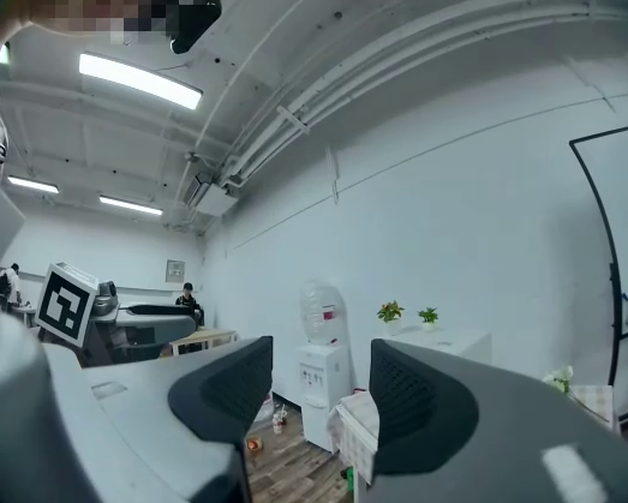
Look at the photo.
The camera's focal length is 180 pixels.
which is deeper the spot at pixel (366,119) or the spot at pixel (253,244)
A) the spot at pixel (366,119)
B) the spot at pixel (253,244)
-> B
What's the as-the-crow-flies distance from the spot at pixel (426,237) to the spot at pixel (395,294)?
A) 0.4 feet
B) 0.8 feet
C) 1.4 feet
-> C
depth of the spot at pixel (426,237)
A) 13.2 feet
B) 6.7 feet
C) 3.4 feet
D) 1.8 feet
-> C
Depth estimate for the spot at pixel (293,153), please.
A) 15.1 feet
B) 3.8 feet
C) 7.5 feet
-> C
